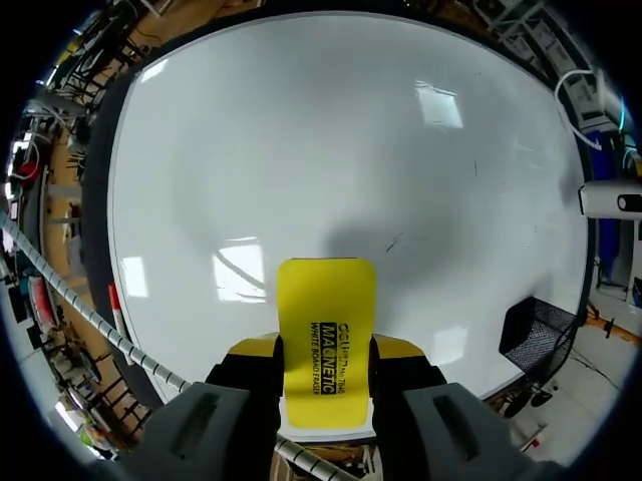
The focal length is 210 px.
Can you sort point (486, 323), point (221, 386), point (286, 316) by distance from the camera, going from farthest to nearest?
1. point (486, 323)
2. point (286, 316)
3. point (221, 386)

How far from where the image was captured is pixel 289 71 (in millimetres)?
158

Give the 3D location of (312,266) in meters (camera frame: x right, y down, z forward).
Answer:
(-0.006, 0.009, 0.096)

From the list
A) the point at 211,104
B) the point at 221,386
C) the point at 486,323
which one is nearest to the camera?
the point at 221,386

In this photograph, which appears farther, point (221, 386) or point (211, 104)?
point (211, 104)

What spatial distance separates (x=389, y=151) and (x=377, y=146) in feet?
0.038

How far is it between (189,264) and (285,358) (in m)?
0.144

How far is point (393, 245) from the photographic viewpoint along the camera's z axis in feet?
0.579

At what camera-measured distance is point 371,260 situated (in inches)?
6.98

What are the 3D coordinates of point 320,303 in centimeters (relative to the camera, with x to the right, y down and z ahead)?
(-0.3, 2.7, 9.5)

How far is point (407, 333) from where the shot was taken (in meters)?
0.185

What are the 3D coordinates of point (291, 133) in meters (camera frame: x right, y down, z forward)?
(-0.031, -0.098, 0.166)

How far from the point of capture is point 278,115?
164 millimetres

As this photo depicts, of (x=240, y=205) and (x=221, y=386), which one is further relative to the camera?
(x=240, y=205)

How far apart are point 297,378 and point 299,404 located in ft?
0.061

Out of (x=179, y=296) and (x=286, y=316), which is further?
(x=179, y=296)

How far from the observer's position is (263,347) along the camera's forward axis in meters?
0.086

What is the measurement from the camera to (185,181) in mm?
167

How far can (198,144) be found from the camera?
16.4 centimetres

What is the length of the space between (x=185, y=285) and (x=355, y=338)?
0.177 m

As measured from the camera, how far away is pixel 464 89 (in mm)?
160

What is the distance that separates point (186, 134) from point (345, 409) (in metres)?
0.268

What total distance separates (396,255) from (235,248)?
0.142 meters
